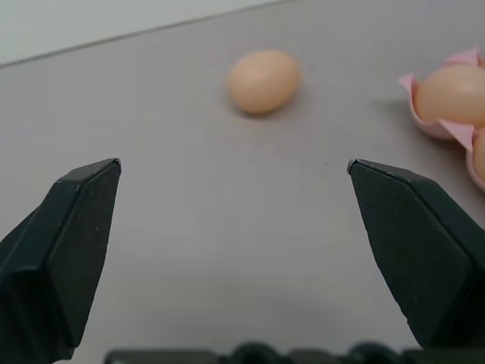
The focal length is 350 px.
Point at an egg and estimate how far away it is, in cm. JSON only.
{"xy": [265, 81], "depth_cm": 20.7}
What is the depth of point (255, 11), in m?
0.293
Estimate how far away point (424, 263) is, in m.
0.070
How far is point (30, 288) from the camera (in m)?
0.059
